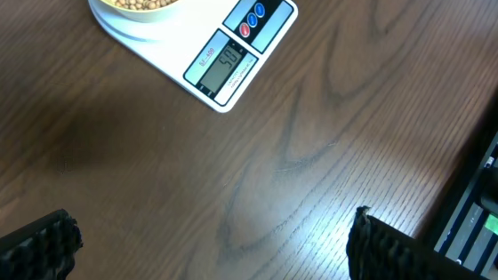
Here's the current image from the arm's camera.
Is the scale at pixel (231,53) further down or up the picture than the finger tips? up
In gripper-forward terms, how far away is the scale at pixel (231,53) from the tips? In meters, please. 0.246 m
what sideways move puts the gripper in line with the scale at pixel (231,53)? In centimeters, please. right by 1.7 cm
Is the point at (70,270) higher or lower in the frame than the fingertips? lower
